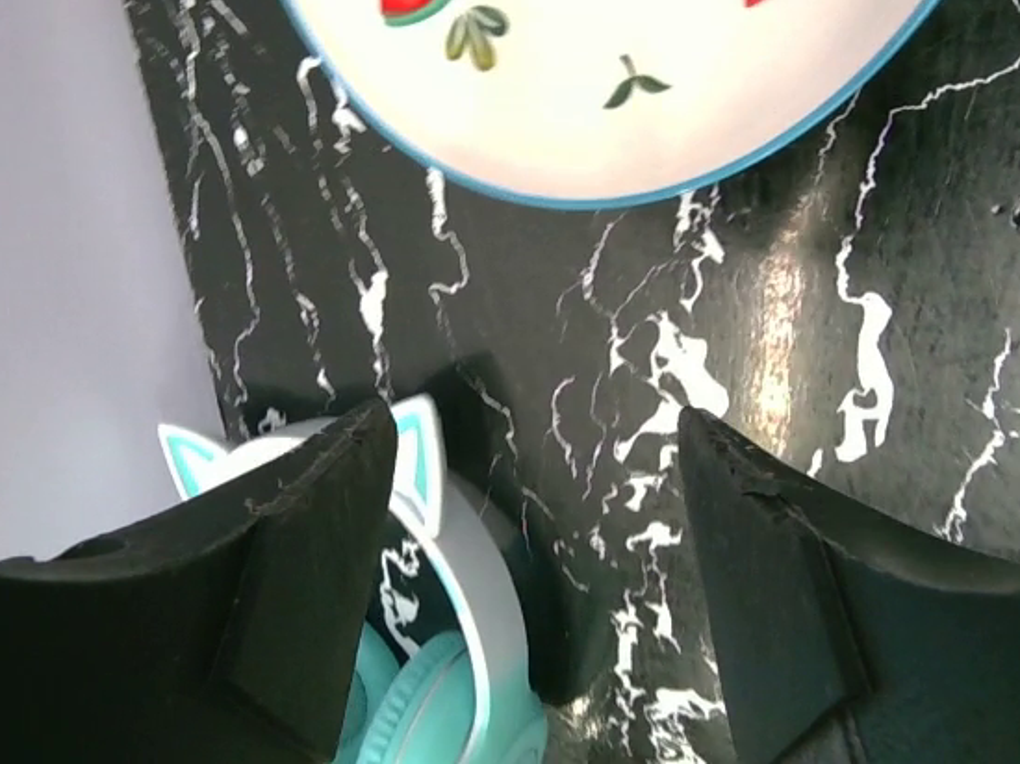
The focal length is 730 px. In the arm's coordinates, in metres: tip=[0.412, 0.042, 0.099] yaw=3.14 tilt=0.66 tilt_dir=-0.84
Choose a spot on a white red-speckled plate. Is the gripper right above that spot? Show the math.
White red-speckled plate: pixel (599, 39)
Spot straight below the gripper: (672, 295)
Offset right in the picture ≈ -0.023 m
Offset up in the picture ≈ 0.073 m
Picture right, in the arm's axes = (cos(yaw), sin(yaw)) = (cos(3.14), sin(3.14)) = (-1.000, 0.002)
Picture up, in the arm's axes = (-sin(yaw), cos(yaw)) = (-0.002, -1.000)
Move = offset right × picture right + offset up × picture up = -0.023 × (-1.000, 0.002) + 0.073 × (-0.002, -1.000) = (0.023, -0.073) m
New position = tip + move = (0.412, 0.042) + (0.023, -0.073) = (0.435, -0.031) m
Length of the move = √(0.023² + (-0.073)²) = 0.077 m
Lined up (within 0.02 m)? 0.077 ≥ 0.02, so no
